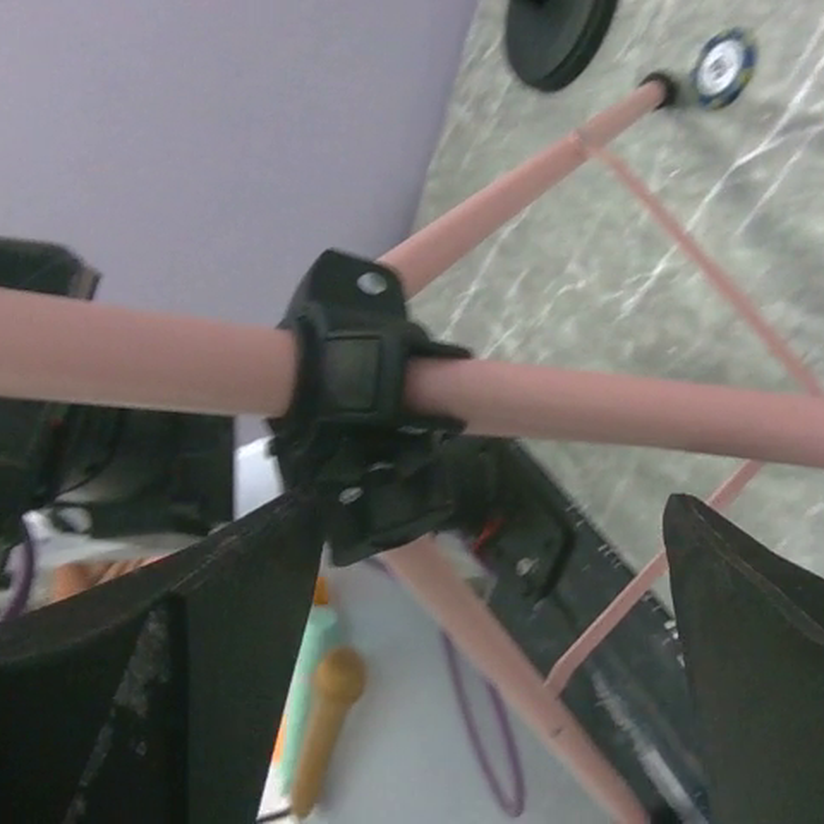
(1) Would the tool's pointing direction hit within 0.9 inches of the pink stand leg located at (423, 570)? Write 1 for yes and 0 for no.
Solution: 0
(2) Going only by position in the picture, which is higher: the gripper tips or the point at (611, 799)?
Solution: In the picture, the gripper tips appear higher than the point at (611, 799).
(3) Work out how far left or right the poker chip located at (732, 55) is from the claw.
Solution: About 11.4 centimetres to the right, I think.
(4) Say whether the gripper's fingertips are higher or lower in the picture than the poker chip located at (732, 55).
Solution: In the picture, the gripper's fingertips appear lower than the poker chip located at (732, 55).
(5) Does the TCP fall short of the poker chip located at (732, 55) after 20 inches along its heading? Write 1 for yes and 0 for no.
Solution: 0
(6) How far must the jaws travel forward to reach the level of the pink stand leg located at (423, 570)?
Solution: About 1.1 centimetres along the axis.
